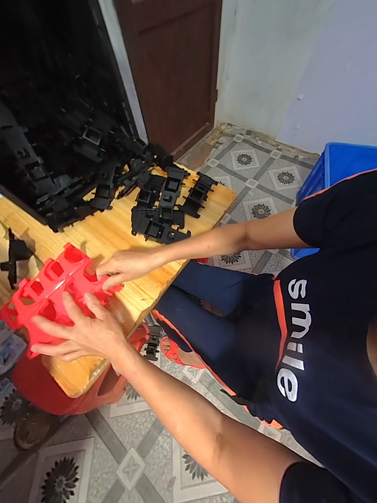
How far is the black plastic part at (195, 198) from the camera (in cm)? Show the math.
Edge pixels: (208, 176), (186, 214)
Real size ~ 13.4 cm
Size in the image = sqrt((208 - 186)**2 + (214 - 176)**2) = 44 px
Focal length ~ 170 px
Distance from the camera = focal length * real size / size in the image = 170 * 13.4 / 44 = 51.8 cm
